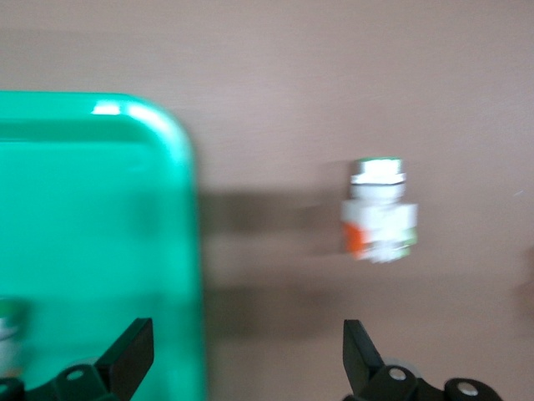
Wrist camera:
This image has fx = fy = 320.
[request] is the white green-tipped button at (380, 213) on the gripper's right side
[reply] Yes.
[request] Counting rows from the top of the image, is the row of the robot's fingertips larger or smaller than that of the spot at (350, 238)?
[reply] Larger.
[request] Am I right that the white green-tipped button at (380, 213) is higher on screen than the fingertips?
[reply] Yes.
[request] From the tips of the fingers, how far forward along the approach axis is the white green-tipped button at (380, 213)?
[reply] ~35 millimeters.
